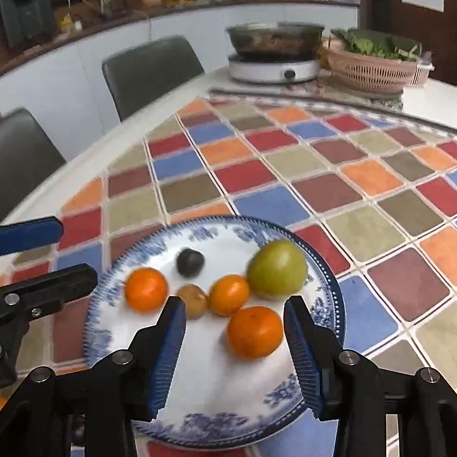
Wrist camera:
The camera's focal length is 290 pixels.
Width of the green fruit at (277, 270) greater than 10 centimeters? Return JSON.
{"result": false}

Which lies at the greater depth: the blue-and-white plate at (224, 402) or the dark small fruit at (190, 262)? Return JSON.
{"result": "dark small fruit"}

